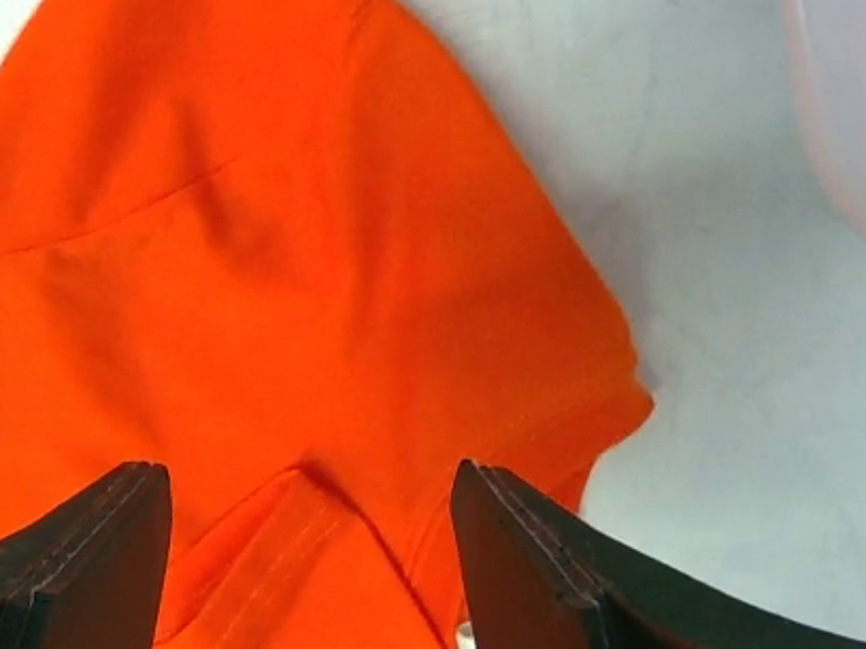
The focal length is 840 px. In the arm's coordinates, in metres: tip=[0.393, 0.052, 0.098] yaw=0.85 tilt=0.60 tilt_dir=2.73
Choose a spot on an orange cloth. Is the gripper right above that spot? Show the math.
Orange cloth: pixel (228, 239)
Going straight down, the gripper lands at: (366, 339)
Gap right in the image ≈ -0.039 m
Gap up in the image ≈ 0.027 m
Image right, in the arm's axes = (cos(yaw), sin(yaw)) = (cos(0.85), sin(0.85)) = (0.660, 0.751)
Image up, in the arm's axes = (-sin(yaw), cos(yaw)) = (-0.751, 0.660)
Move = gap right × image right + gap up × image up = -0.039 × (0.660, 0.751) + 0.027 × (-0.751, 0.660) = (-0.046, -0.011) m
New position = tip + move = (0.393, 0.052) + (-0.046, -0.011) = (0.347, 0.041) m
Distance to move = √((-0.046)² + (-0.011)²) = 0.047 m
Lined up (within 0.02 m)? 0.047 ≥ 0.02, so no
